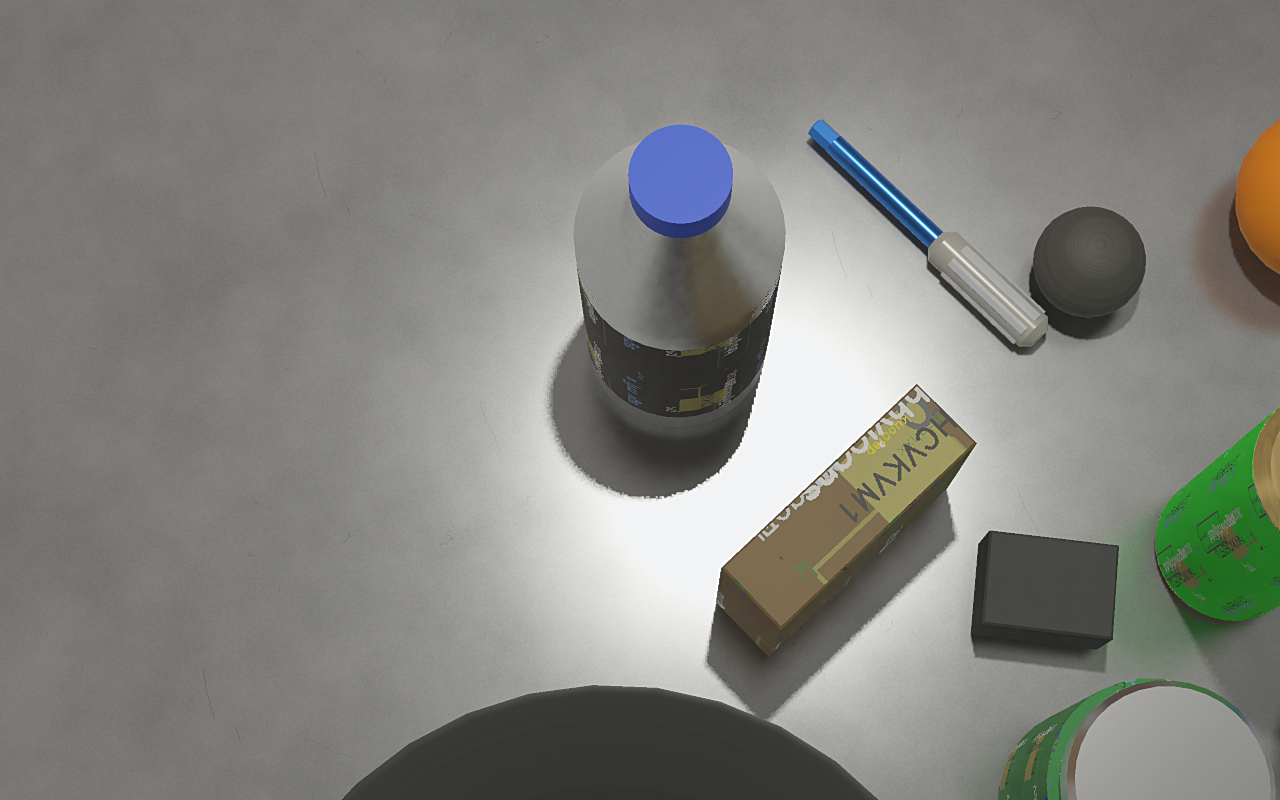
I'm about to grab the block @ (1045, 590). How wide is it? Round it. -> Best guess: 5 cm.
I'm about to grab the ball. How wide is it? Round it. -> Best guess: 4 cm.
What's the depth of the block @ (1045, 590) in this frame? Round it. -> It's about 70 cm away.
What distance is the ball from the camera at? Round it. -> I'd say 72 cm.
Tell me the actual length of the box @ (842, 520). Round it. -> Roughly 10 cm.
